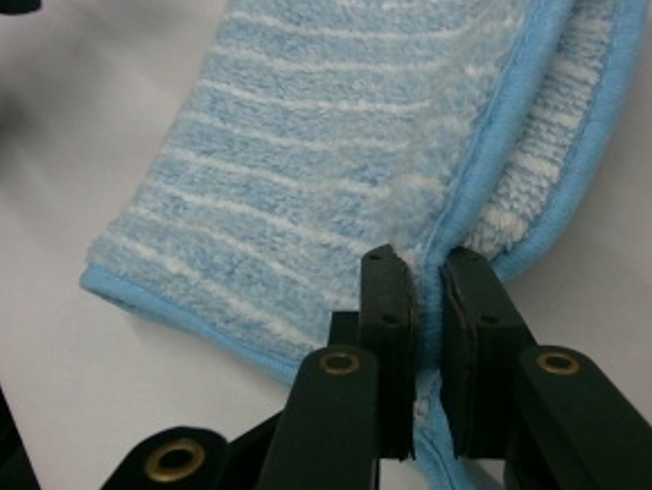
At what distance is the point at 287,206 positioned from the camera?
162 millimetres

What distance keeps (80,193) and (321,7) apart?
0.447 feet

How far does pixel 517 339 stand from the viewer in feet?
0.226

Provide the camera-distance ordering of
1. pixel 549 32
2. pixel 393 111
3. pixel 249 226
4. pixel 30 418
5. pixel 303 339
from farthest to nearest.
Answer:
pixel 30 418
pixel 249 226
pixel 393 111
pixel 303 339
pixel 549 32

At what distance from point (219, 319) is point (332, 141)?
0.220ft

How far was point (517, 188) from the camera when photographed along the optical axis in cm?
9.4

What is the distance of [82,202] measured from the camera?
23.1cm

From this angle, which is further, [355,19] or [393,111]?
[355,19]

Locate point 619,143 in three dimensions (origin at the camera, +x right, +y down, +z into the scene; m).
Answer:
(0.084, -0.029, 0.133)

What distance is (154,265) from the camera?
0.586ft

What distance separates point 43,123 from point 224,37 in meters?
0.128

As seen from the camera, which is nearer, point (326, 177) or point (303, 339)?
point (303, 339)

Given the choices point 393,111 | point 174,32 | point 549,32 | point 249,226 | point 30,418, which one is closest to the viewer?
point 549,32

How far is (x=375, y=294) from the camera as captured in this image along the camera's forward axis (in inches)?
3.29

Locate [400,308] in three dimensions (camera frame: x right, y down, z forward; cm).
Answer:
(1.2, 1.0, 7.8)

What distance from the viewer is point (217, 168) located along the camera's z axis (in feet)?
0.610

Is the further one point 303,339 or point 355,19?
point 355,19

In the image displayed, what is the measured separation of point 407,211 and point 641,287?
64 mm

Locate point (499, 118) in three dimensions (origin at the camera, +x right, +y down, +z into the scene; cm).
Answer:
(3.4, -2.5, 9.4)

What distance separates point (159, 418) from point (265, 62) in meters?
0.133

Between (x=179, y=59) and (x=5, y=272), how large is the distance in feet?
0.410

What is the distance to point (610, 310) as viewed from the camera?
0.116 meters

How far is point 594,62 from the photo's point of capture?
9.1cm
